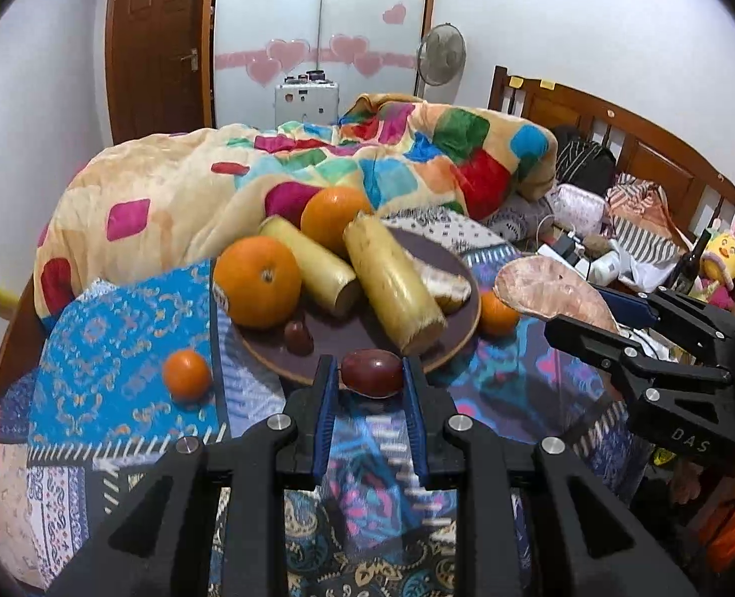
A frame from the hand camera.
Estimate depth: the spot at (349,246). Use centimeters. 22.0 centimeters
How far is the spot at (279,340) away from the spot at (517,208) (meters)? 0.688 meters
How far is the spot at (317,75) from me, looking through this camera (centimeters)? 141.5 centimeters
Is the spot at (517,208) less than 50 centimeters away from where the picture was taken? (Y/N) N
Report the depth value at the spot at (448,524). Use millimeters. 122 millimeters
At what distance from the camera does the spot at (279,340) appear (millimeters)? 205 millimeters
